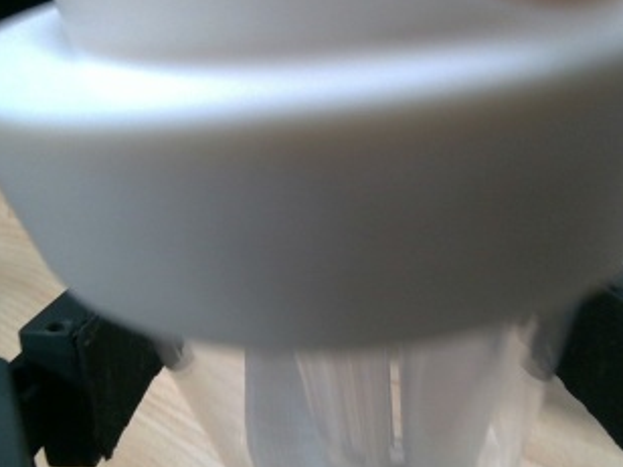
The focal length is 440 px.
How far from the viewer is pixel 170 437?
0.190m

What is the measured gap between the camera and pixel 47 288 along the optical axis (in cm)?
29.1

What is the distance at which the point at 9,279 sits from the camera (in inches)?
11.91

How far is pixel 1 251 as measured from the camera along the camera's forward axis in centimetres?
33.4

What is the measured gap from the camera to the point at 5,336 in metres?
0.258
